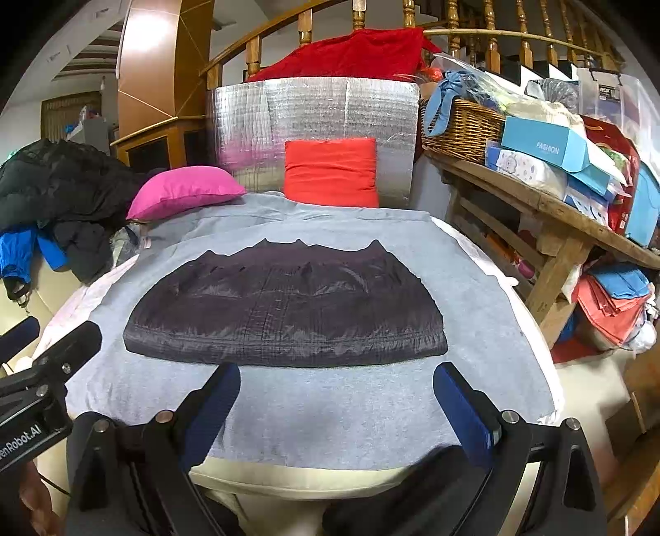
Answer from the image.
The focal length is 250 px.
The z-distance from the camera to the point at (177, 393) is 310 millimeters.
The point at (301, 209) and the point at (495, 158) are 677 millimeters apart.
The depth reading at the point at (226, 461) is 245 millimeters.
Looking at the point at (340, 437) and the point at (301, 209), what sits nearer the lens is the point at (340, 437).
